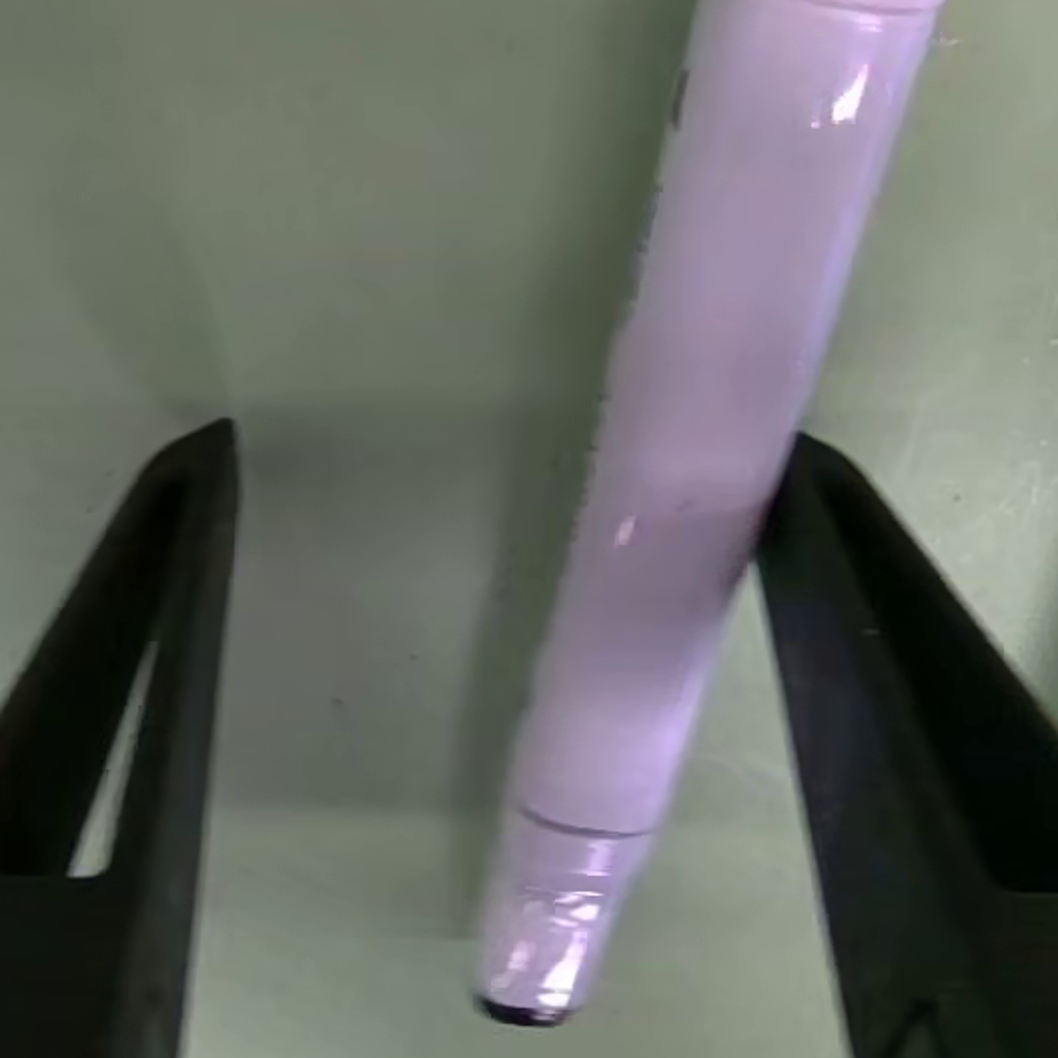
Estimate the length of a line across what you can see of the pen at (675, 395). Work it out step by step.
Real size ≈ 1.7 cm
Opposite edges: (608, 378), (796, 428)
Size in the image = √((796 − 608)² + (428 − 378)²) = 195 px
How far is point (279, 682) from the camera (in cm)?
14.1
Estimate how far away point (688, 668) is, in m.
0.126
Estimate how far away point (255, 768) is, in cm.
14.8
